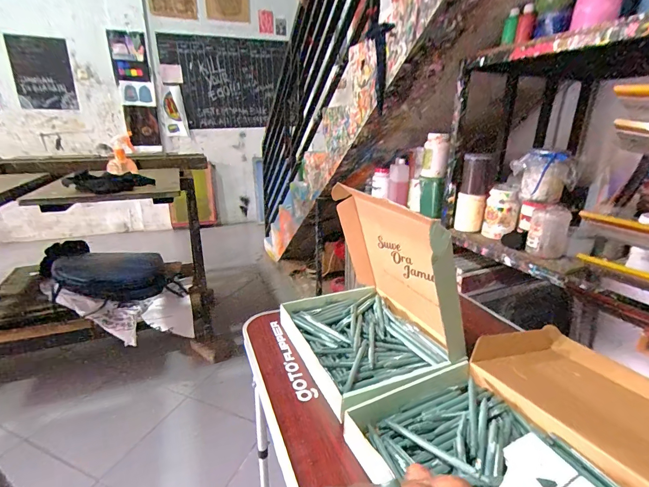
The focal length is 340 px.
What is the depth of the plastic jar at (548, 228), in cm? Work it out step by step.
Edge pixels: (549, 205), (549, 258)
Actual span ~ 15.9 cm
Span in pixels = 258 - 205 = 53 px
Distance from the camera = focal length * actual span / span in pixels = 340 * 15.9 / 53 = 102.0 cm
